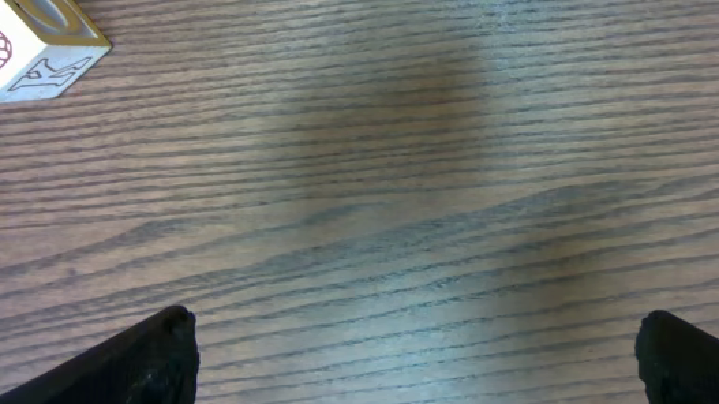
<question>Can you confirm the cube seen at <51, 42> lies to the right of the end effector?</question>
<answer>Nope</answer>
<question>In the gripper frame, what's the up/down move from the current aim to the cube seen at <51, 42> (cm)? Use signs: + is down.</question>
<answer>-5.1</answer>
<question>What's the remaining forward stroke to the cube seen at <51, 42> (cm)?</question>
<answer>6.2</answer>
